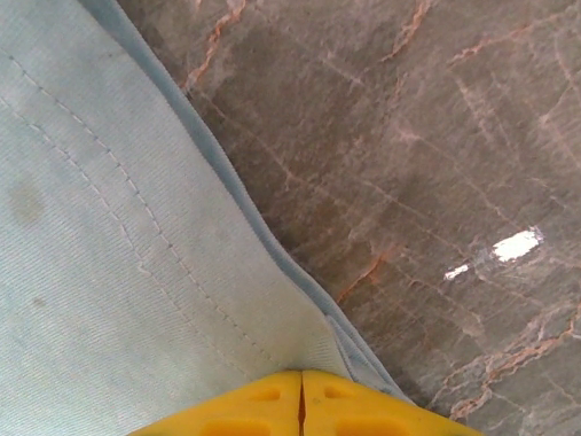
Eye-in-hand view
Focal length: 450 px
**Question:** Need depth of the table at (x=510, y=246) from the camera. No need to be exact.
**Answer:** 9 centimeters or so.

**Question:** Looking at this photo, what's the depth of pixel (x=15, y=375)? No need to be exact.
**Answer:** Looks like 10 centimeters.

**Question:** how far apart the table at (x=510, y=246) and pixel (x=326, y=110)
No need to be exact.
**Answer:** Roughly 4 centimeters in a straight line.

